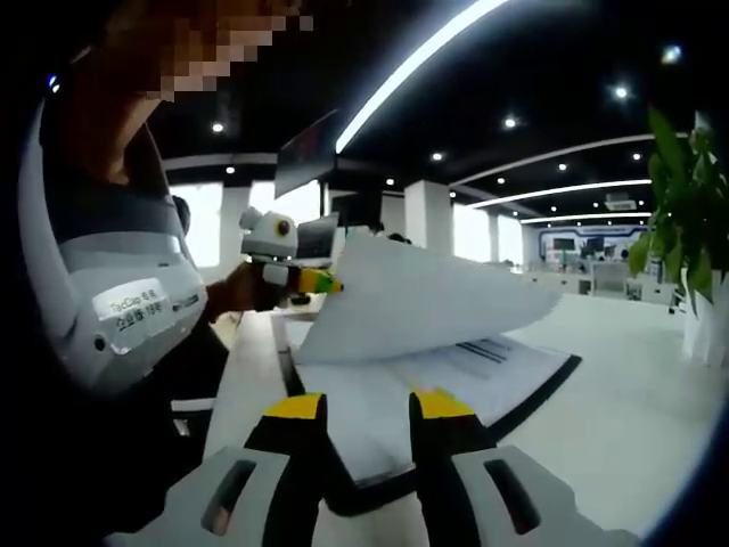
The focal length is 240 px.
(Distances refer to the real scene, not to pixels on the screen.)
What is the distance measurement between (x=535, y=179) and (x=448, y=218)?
2.240 metres

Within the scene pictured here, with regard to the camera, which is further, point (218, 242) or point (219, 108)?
point (218, 242)

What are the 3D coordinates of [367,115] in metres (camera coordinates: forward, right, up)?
(2.305, -0.025, 1.898)

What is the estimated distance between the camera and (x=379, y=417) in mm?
160

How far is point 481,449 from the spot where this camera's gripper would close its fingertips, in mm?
71

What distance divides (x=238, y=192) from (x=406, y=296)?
5005 millimetres

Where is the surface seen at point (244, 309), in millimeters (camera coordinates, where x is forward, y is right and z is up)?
(342, -198, -46)

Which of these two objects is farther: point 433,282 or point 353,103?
point 353,103

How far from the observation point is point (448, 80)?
1.884 metres

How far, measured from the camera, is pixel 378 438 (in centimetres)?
13.5

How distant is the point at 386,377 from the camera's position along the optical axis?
23.0cm

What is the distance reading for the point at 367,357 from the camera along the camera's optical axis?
0.907 feet

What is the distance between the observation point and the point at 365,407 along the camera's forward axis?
17.5cm

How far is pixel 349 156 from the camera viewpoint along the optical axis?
3932 mm

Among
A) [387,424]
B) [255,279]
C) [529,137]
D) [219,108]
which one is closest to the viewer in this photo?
[387,424]

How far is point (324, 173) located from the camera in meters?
1.068

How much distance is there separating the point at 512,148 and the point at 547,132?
0.773m

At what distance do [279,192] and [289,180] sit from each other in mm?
117

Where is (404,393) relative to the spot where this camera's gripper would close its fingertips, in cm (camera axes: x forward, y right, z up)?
(6.9, 2.0, -4.6)

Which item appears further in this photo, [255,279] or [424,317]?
[255,279]

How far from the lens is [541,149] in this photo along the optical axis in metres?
2.760

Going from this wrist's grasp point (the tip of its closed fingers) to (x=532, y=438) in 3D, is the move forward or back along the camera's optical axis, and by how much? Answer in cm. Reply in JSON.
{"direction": "back", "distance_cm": 2.0}

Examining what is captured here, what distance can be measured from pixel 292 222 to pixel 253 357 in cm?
20.4

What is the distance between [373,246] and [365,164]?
440.3cm

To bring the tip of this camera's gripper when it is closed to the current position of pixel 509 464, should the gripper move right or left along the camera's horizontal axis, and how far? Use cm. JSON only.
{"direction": "right", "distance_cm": 3.2}

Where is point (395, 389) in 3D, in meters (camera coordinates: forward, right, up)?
(0.205, 0.024, -0.100)

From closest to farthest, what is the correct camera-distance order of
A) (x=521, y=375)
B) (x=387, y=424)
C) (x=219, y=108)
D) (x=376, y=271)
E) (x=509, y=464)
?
1. (x=509, y=464)
2. (x=387, y=424)
3. (x=521, y=375)
4. (x=376, y=271)
5. (x=219, y=108)
